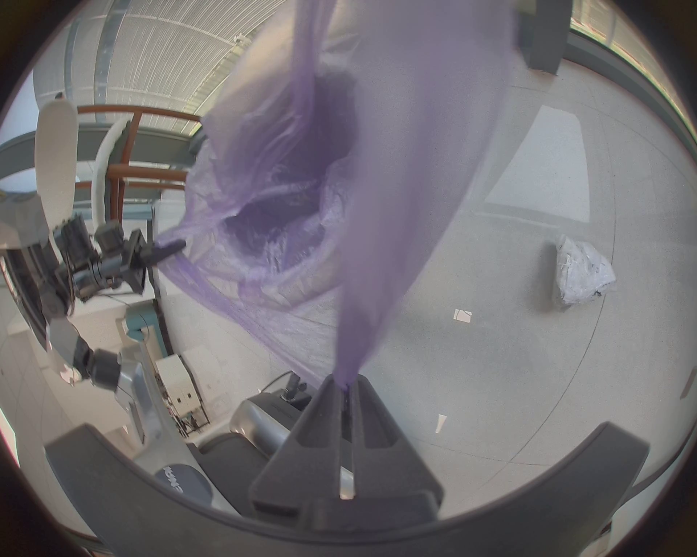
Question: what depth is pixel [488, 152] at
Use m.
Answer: 0.223

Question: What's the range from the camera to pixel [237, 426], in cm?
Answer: 30.0

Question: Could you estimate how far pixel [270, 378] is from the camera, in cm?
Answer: 62.8

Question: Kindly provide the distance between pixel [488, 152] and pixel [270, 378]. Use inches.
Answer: 34.5

